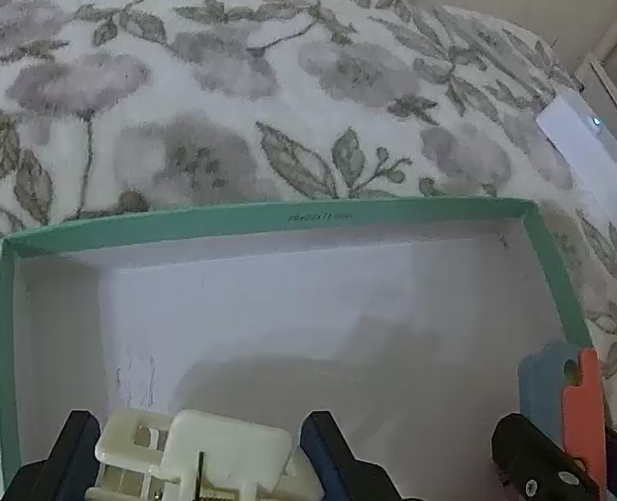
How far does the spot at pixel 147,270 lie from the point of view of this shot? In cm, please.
about 16.3 centimeters
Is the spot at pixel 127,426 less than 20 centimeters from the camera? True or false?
true
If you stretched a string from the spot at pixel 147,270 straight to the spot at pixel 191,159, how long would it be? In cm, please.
about 5.7 centimeters
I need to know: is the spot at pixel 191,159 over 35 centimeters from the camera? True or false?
false
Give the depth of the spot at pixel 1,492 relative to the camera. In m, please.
about 0.113 meters
